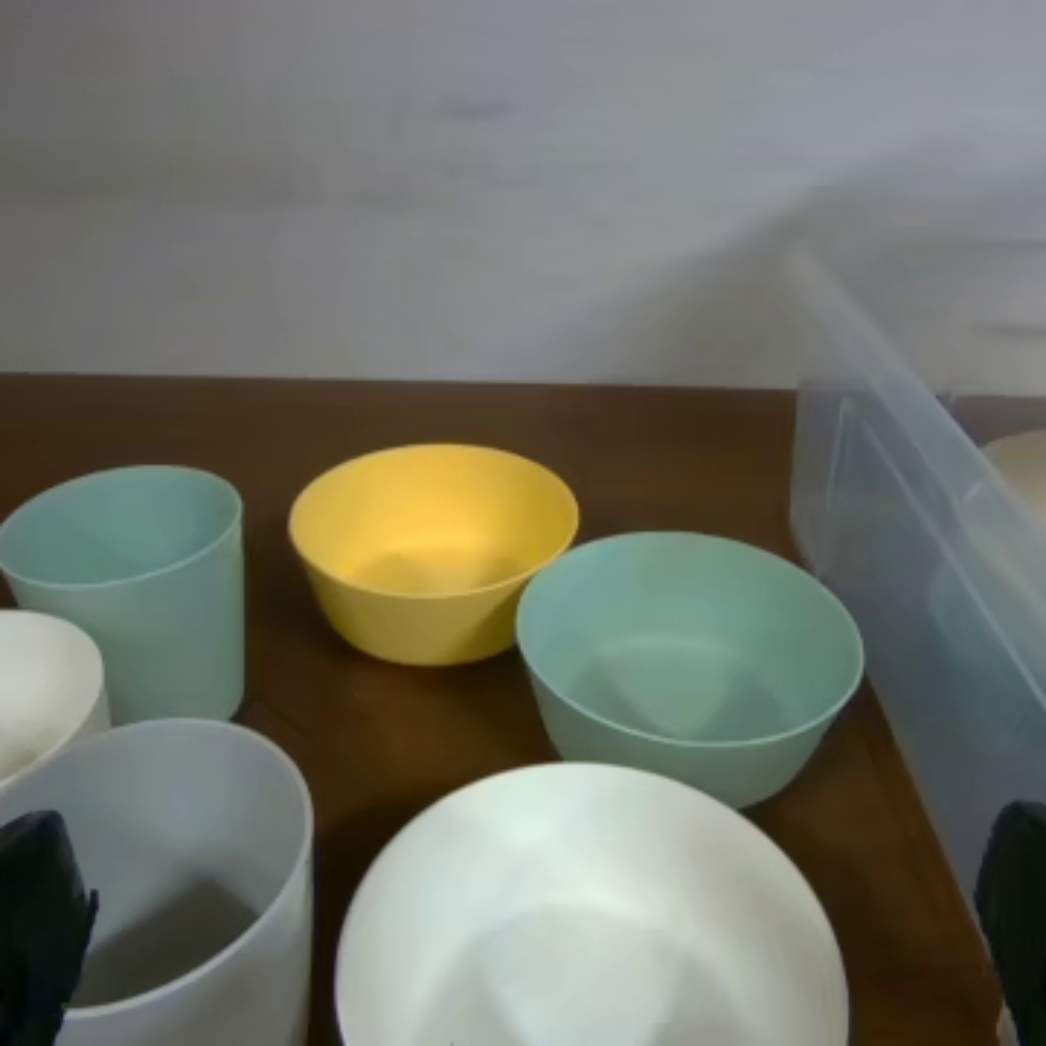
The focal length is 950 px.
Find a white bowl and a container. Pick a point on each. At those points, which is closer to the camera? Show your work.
White bowl: pixel (582, 913), depth: about 27.4 cm
Container: pixel (692, 649), depth: about 38.8 cm
Compare the depths: 27.4 < 38.8
Closer: white bowl
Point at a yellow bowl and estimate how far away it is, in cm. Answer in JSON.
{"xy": [428, 524], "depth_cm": 44.6}
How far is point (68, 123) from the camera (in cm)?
55.1
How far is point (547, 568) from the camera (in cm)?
34.9
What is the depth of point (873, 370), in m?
0.33
